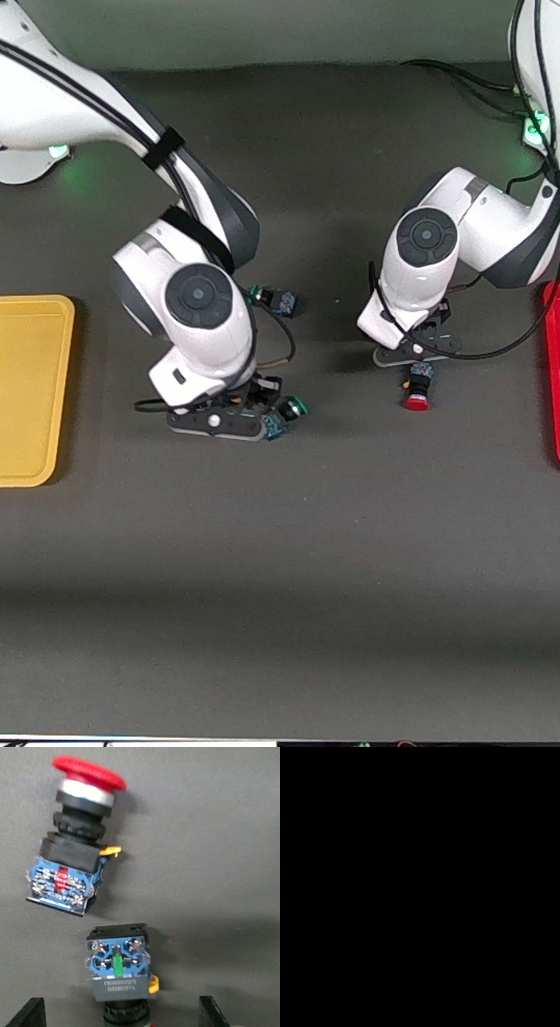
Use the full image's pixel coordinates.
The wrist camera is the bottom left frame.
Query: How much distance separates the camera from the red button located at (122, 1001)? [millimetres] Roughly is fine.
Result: 156
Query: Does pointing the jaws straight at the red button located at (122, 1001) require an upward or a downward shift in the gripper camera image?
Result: up
